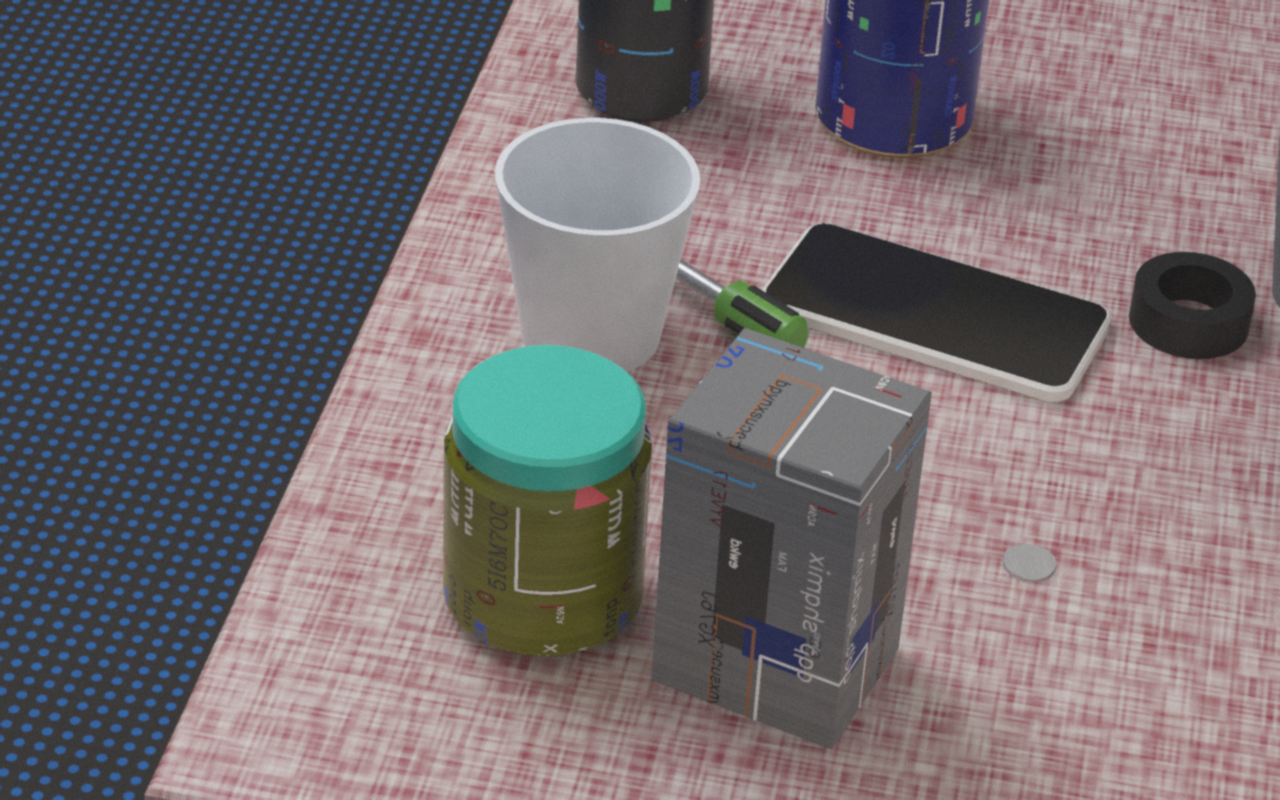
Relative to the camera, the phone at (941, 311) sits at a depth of 4.4 feet.
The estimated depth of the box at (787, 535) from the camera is 3.6 feet.
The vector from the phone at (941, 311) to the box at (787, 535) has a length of 0.9 feet.
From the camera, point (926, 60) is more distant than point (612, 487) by 0.9 feet.
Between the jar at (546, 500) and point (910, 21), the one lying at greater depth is point (910, 21).
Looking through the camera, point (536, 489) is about 3.7 feet away.
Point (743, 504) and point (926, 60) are 1.2 feet apart.
